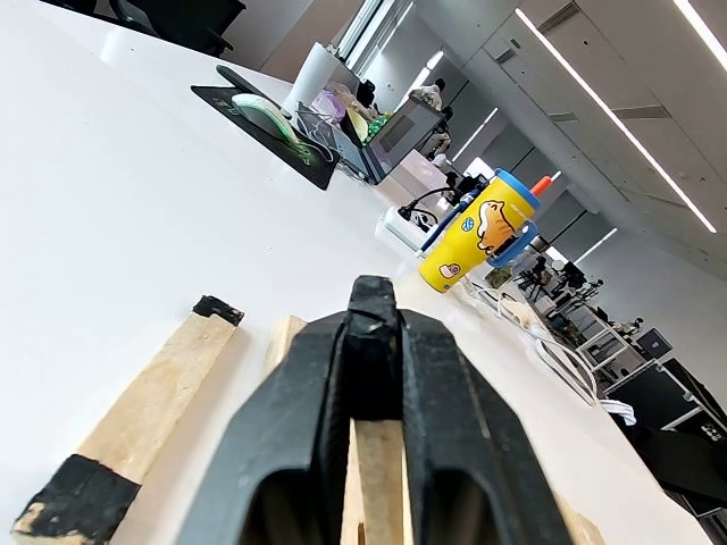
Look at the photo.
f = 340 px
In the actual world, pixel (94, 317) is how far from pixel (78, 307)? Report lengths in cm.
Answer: 0.8 centimetres
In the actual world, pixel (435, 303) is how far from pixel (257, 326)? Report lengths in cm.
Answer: 34.9 centimetres
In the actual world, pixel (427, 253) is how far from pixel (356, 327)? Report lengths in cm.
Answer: 60.2 centimetres
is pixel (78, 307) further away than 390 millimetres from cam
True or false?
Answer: False
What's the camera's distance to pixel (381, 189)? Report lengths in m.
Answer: 0.973 metres
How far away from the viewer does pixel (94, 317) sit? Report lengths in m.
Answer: 0.161 metres
